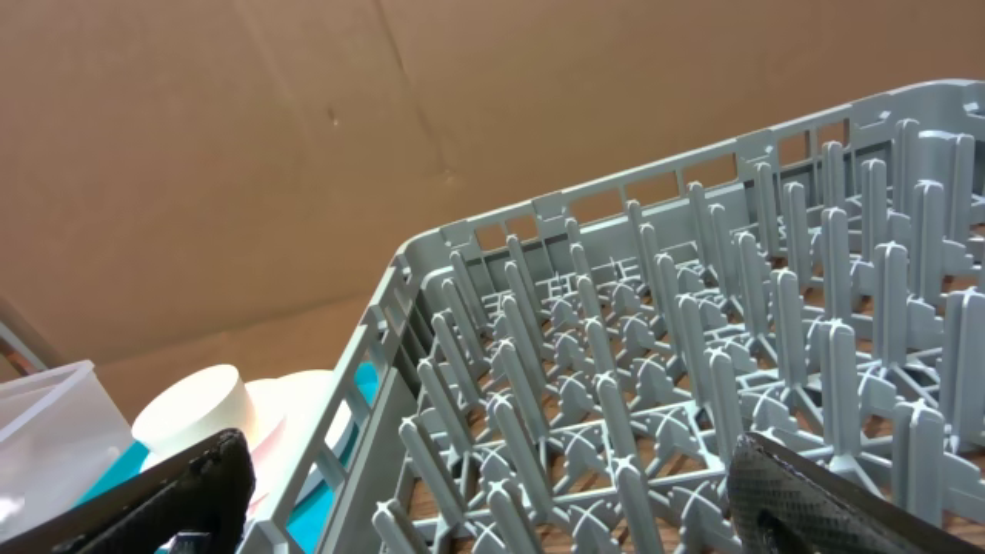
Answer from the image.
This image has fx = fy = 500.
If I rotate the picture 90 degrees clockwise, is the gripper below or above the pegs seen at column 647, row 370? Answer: Above
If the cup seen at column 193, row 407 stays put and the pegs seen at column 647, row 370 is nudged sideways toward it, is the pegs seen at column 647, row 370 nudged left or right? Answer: Left
